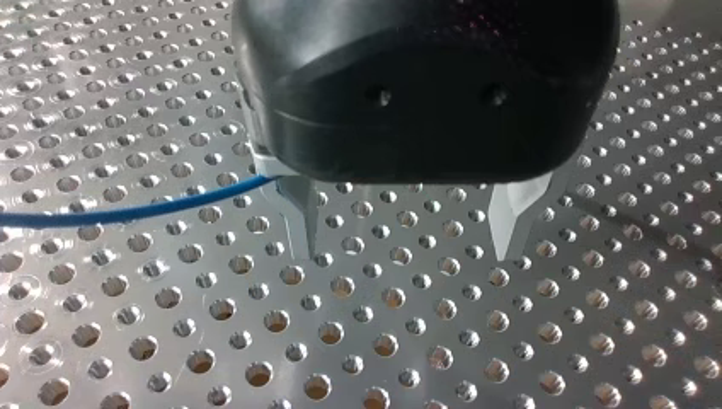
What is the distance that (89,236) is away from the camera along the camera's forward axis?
20.1 centimetres

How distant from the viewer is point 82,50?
0.268 m

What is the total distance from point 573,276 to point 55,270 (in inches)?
7.88

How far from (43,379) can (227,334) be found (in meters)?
0.058

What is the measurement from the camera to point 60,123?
0.771ft

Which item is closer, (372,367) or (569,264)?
(372,367)

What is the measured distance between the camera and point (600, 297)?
0.209 metres

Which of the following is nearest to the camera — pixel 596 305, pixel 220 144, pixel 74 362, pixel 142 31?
pixel 74 362

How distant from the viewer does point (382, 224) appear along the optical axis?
0.220 meters

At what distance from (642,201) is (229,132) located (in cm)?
19.7

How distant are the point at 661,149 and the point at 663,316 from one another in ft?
0.340

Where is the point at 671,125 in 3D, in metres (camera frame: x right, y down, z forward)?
(0.166, -0.049, 0.283)

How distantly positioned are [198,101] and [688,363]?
0.784 ft

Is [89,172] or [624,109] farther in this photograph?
[624,109]

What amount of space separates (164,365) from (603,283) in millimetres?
171

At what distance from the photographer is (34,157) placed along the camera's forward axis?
0.727ft

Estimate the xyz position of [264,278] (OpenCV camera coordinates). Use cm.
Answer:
(-3.8, 2.4, 19.8)

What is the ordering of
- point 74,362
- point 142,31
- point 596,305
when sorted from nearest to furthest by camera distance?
point 74,362
point 596,305
point 142,31

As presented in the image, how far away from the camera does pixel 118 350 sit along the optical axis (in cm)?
17.5

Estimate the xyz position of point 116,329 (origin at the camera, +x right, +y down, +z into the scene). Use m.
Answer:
(-0.086, 0.039, 0.179)

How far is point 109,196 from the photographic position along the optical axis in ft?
0.701

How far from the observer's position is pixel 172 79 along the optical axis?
0.262 meters

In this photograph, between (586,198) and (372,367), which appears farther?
(586,198)
